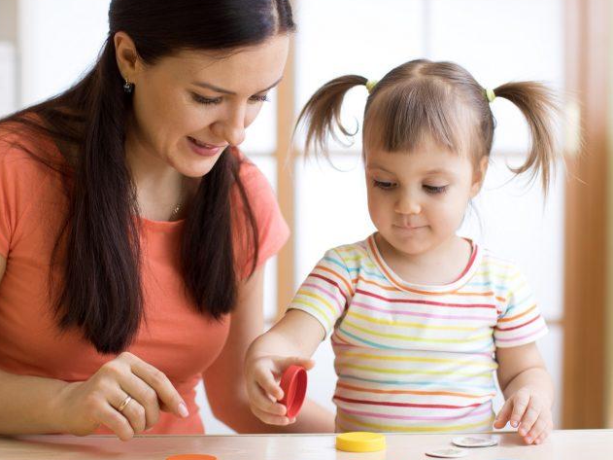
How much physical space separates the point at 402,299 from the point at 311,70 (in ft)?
7.46

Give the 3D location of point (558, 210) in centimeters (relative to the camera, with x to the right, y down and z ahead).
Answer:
(86, -7, 351)

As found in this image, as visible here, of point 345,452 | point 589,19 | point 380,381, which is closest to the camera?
point 345,452

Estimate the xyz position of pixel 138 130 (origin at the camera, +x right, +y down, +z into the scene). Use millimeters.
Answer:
(-233, -138, 1425)

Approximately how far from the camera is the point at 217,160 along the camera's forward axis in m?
1.44

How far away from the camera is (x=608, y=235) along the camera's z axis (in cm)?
344

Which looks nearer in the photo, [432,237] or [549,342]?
[432,237]

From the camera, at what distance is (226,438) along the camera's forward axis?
45.8 inches

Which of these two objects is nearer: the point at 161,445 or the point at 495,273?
the point at 161,445

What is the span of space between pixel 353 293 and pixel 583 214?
2264 mm

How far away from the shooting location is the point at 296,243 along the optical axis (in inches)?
140

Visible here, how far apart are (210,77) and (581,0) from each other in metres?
2.53

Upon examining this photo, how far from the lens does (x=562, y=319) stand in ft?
11.6

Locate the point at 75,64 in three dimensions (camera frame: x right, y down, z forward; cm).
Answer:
(-80, -57, 357)

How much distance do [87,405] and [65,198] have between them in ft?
1.15

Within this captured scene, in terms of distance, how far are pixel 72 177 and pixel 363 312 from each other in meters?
0.43

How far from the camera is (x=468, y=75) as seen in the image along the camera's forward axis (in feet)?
4.71

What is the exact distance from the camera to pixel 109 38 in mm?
1360

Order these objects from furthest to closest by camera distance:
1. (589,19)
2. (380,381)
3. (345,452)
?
(589,19) → (380,381) → (345,452)

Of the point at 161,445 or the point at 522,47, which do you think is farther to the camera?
the point at 522,47

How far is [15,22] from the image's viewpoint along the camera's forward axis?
120 inches

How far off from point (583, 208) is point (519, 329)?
2.20m

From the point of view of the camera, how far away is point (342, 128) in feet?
4.77
